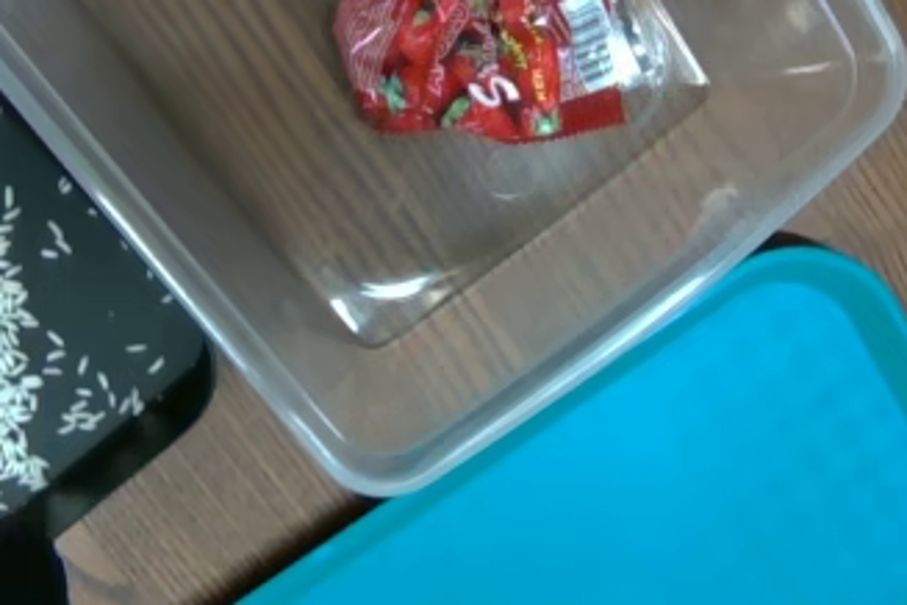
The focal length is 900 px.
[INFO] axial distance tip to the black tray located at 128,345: 18.8cm
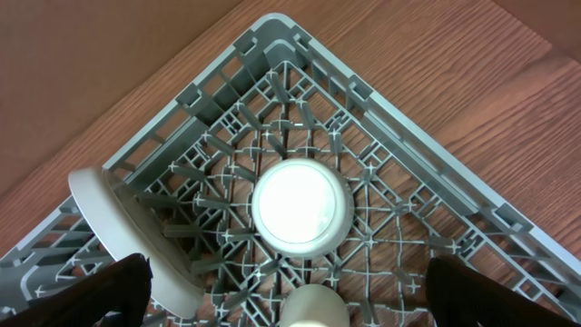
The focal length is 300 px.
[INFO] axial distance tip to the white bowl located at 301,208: 18.2cm
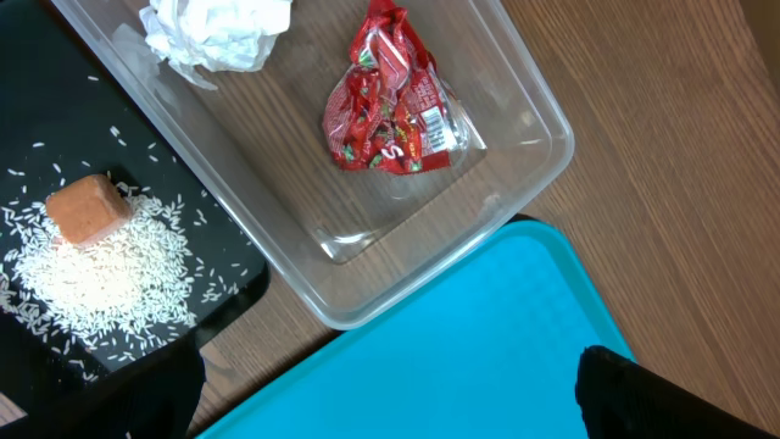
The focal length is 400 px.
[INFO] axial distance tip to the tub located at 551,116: 16.5cm
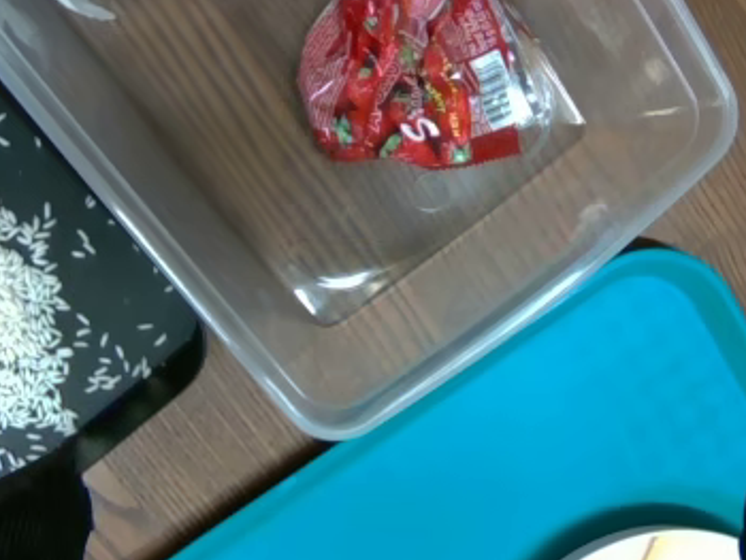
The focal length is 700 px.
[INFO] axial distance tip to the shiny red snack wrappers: 22.0cm
